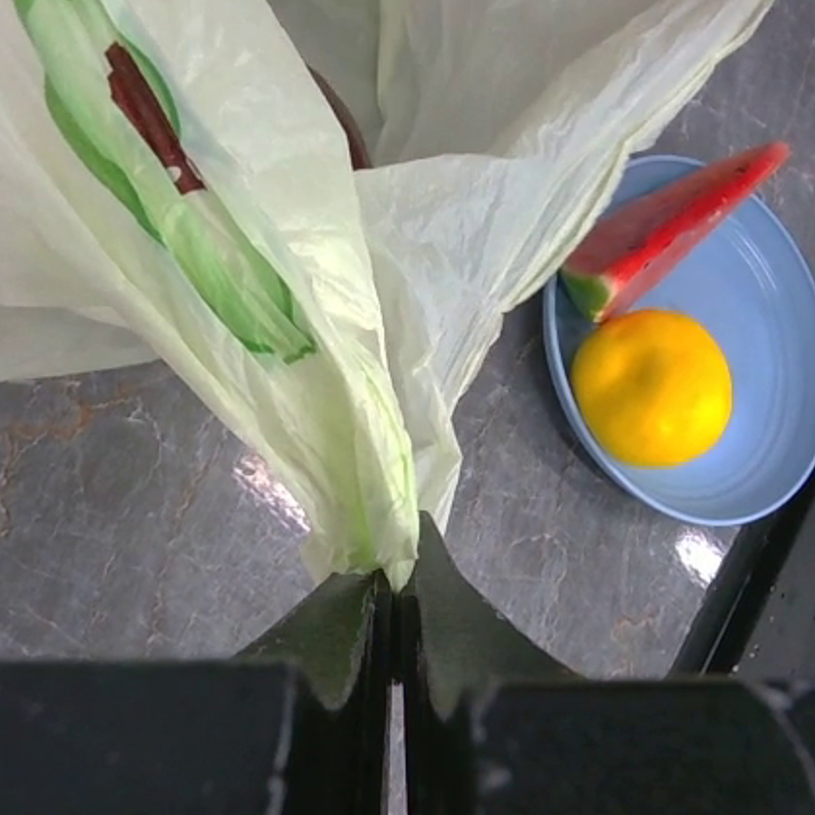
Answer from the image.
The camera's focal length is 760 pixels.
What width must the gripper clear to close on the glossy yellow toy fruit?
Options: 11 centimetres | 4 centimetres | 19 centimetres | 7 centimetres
7 centimetres
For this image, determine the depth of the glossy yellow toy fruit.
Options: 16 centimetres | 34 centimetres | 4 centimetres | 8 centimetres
34 centimetres
